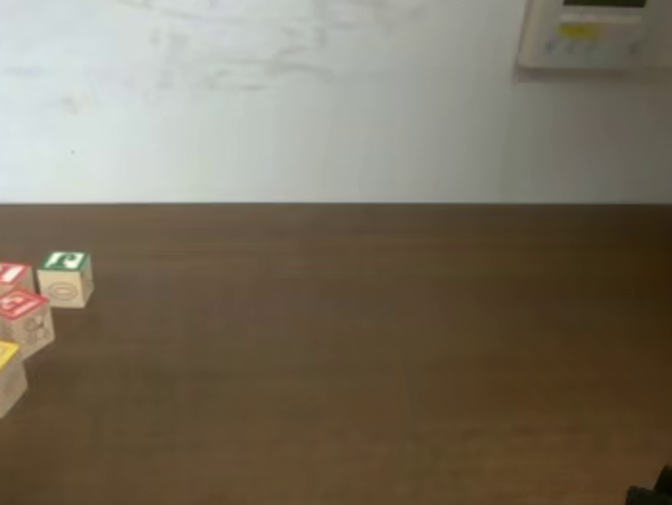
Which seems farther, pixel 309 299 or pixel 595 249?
pixel 595 249

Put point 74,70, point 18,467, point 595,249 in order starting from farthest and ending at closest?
point 595,249 → point 74,70 → point 18,467

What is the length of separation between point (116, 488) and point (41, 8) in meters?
0.41

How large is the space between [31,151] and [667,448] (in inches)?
21.63

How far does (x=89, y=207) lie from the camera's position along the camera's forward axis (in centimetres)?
58.7

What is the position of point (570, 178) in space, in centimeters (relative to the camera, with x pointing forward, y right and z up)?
(70.1, 24.8, 7.8)

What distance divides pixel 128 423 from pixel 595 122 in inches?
21.92

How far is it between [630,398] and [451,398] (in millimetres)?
118

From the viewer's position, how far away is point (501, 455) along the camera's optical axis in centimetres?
35.3

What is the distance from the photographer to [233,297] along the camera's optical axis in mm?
470

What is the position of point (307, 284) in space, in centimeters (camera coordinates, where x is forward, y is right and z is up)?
(50.0, -2.4, -2.6)

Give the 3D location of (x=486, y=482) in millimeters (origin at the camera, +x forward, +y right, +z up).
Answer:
(334, 78, -121)

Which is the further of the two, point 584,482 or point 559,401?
point 559,401

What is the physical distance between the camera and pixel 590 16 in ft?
2.00

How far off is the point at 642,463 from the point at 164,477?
262mm

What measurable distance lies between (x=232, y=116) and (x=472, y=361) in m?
0.32

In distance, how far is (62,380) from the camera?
36.3 cm

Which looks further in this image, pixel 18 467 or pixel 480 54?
pixel 480 54

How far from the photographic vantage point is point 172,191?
2.000 feet

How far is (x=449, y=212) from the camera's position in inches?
26.08

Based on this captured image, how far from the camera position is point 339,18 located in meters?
0.57

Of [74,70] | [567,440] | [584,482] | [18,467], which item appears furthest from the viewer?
[74,70]

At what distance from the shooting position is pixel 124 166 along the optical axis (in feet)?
1.93
